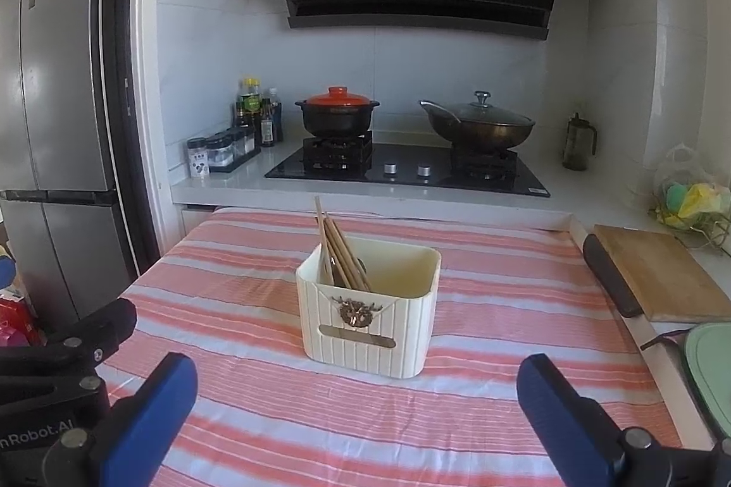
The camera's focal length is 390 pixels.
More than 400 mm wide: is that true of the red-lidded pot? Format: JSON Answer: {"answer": false}
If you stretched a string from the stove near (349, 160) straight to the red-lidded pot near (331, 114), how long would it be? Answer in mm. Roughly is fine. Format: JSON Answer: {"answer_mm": 143}
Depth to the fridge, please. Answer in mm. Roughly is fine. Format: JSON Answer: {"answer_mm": 966}
